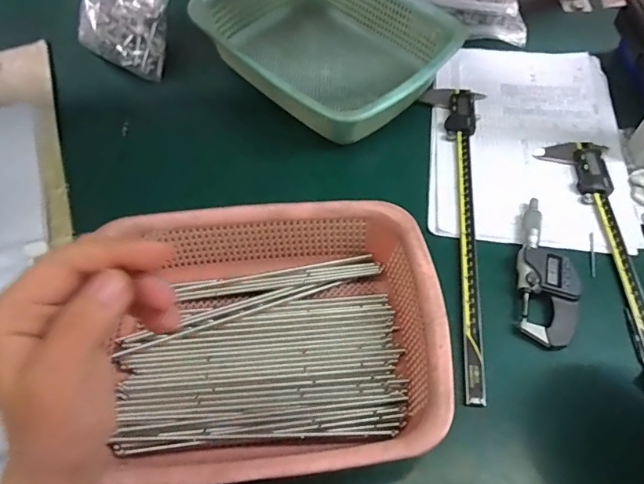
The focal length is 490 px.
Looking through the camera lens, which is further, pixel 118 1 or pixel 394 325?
pixel 118 1

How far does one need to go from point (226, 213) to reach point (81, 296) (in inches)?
9.33

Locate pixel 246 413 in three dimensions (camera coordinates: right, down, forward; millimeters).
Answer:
(-61, 138, 399)

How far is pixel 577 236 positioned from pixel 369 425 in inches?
11.47

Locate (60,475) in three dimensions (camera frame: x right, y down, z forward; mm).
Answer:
(-108, 97, 208)

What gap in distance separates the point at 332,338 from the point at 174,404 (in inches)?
5.54

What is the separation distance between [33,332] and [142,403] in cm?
21.9

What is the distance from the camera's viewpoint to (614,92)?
0.585m

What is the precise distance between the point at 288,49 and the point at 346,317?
40.4 centimetres

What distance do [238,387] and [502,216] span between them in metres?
0.315

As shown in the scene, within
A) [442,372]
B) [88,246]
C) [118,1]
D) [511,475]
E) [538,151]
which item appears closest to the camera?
[88,246]

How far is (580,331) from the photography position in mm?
433

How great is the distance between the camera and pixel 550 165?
544 mm

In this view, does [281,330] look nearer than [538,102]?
Yes

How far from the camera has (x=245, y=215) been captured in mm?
440

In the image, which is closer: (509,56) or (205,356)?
(205,356)

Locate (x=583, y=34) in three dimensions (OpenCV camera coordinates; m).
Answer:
(0.379, -0.299, 0.694)

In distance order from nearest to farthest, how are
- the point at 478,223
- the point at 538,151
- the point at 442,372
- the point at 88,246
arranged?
the point at 88,246 < the point at 442,372 < the point at 478,223 < the point at 538,151

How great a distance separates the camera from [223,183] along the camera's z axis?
2.640 ft

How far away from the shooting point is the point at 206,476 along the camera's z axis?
12.94 inches

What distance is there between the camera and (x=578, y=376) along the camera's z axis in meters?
0.418

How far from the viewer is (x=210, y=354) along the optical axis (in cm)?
42.3

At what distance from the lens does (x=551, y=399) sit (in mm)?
419
